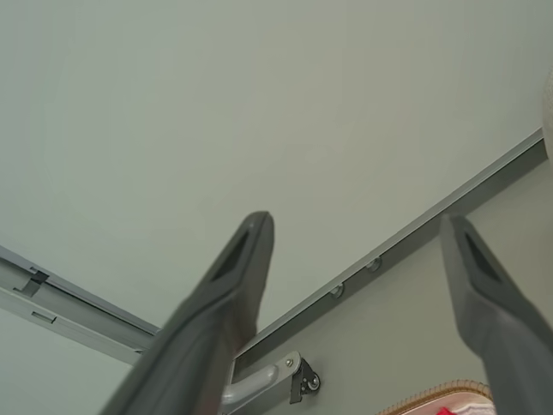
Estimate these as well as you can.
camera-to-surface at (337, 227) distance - 76cm.
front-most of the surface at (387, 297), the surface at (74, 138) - The surface at (74, 138).
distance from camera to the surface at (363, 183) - 70cm.
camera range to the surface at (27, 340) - 71cm.
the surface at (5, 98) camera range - 64cm.
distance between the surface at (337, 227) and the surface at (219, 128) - 27cm.
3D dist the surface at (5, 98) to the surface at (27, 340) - 37cm.
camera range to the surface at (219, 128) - 66cm.
